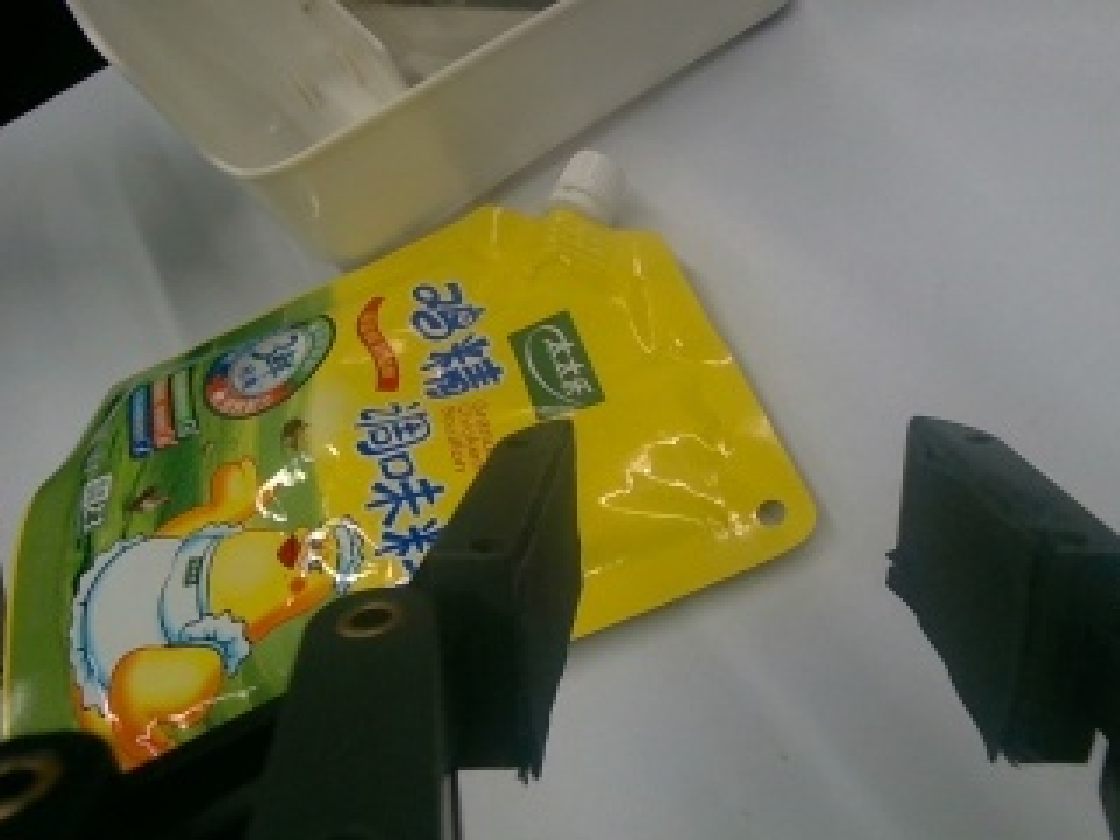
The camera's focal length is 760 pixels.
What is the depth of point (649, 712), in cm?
16.7
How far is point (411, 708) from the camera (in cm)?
5.7
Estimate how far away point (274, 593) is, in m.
0.182
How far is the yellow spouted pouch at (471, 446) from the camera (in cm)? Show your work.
Real span ≈ 20.2 cm
Endpoints: (6, 633), (724, 345)
Apparent span = √((724 - 6)² + (633 - 345)²) = 774 px
Depth = focal length × real span / apparent span = 760 × 20.2 / 774 = 19.8 cm
